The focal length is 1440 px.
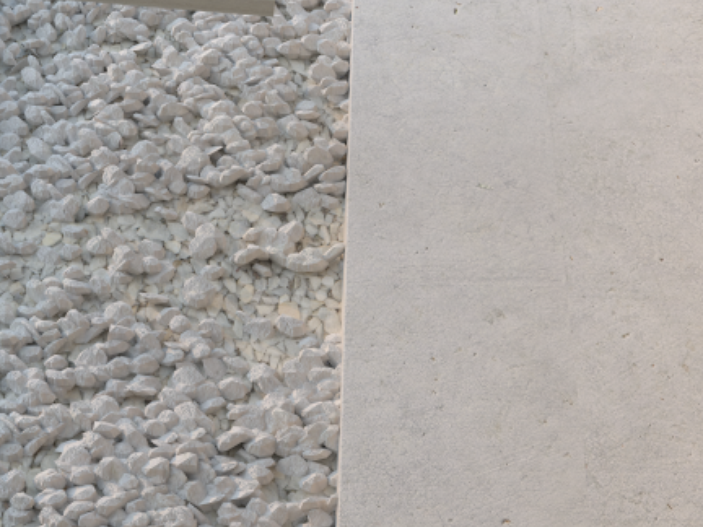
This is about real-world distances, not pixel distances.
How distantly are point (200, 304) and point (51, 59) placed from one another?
78 centimetres

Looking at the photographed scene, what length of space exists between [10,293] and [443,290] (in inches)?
30.7

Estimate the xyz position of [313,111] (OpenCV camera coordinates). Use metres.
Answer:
(-0.08, -0.30, 2.99)

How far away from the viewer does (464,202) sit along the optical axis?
9.19 ft

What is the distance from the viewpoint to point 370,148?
2.88 meters

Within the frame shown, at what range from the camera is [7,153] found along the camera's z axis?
2.81m

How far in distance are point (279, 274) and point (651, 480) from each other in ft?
2.54

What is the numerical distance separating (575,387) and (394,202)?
527 mm

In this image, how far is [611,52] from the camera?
10.4 feet

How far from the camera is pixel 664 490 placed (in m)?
2.36

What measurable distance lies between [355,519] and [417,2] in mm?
1391

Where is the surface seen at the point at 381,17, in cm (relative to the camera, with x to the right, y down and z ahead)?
(6, -52, 319)

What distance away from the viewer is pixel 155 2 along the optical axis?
2.53m

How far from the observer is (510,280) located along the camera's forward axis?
2.66 meters

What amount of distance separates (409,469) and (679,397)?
50 centimetres

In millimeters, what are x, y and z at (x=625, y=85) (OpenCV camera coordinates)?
(558, -357, 3110)

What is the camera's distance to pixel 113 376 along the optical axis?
8.01ft

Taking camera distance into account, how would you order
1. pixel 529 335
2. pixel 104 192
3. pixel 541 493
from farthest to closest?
1. pixel 104 192
2. pixel 529 335
3. pixel 541 493

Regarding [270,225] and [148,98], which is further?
[148,98]

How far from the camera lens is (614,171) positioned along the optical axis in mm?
2910

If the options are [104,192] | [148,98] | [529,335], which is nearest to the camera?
[529,335]

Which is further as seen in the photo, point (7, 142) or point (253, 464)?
point (7, 142)
